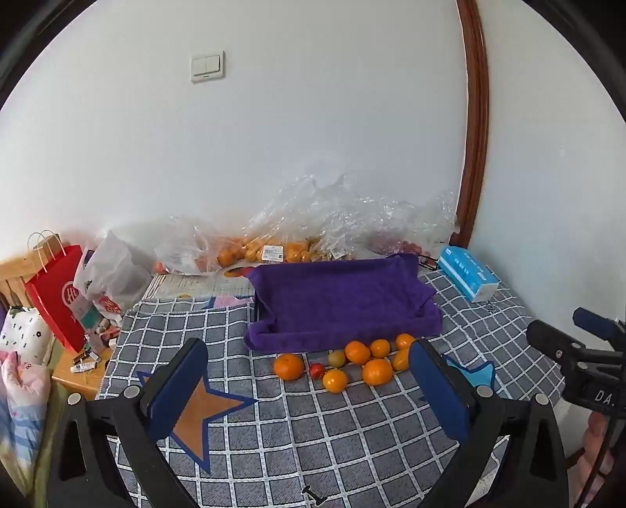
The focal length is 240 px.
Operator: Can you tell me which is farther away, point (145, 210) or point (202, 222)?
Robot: Point (145, 210).
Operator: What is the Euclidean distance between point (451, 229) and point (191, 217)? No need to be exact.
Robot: 74 cm.
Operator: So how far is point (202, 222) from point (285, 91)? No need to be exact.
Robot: 38 cm.
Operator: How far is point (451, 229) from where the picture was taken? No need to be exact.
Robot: 61 cm.
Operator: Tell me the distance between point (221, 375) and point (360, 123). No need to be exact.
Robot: 64 cm.
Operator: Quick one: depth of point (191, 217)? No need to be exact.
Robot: 60 cm.
